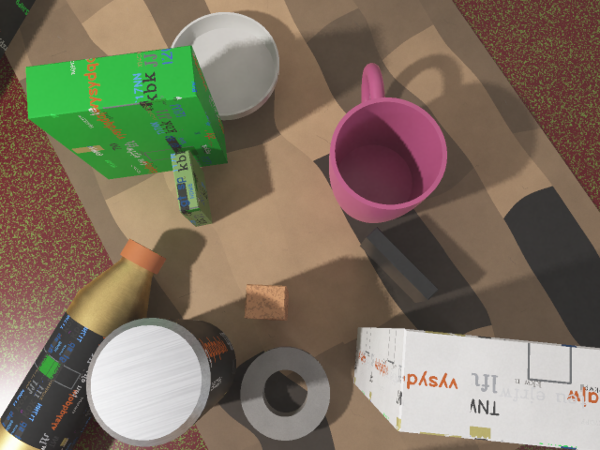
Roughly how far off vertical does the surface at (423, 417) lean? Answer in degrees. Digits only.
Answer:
90
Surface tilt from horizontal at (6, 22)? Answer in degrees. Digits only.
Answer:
90
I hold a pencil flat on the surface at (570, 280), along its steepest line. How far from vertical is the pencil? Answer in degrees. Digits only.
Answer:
90
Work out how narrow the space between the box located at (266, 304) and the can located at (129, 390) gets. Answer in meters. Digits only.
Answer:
0.023
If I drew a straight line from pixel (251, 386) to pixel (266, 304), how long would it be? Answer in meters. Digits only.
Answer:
0.078
